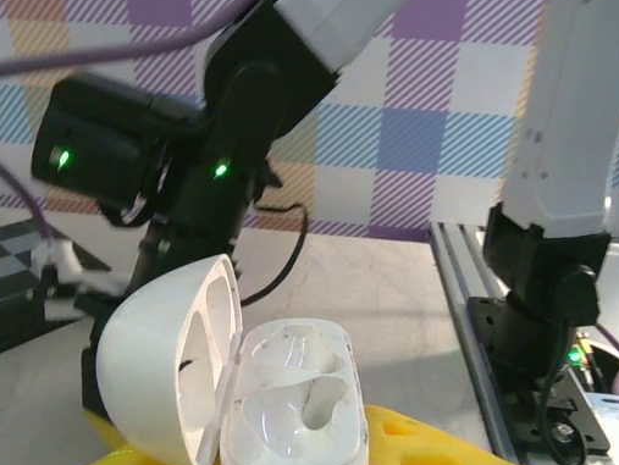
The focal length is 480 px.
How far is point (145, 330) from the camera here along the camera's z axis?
6.0cm

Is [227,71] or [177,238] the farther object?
[177,238]

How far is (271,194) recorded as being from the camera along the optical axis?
0.733m

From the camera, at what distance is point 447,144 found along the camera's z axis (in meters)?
0.681

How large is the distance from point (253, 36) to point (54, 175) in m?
0.131

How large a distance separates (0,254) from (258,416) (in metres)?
0.529

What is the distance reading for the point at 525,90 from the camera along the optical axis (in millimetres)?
645

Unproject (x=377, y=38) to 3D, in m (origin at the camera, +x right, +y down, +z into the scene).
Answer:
(0.088, -0.250, 0.633)

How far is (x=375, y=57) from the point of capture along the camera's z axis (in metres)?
0.642

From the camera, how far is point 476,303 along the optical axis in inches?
20.25

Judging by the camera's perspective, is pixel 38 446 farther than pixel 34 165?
Yes

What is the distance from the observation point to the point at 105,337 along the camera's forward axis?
0.204ft

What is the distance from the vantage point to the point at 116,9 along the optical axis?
2.119 ft

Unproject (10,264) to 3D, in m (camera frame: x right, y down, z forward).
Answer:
(-0.302, 0.032, 0.472)

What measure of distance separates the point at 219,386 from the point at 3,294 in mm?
444

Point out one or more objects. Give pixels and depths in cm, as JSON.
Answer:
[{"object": "white charging case", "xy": [293, 450], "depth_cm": 5.8}]

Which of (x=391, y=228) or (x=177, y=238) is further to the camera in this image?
(x=391, y=228)

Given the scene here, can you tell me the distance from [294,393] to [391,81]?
2.088 feet
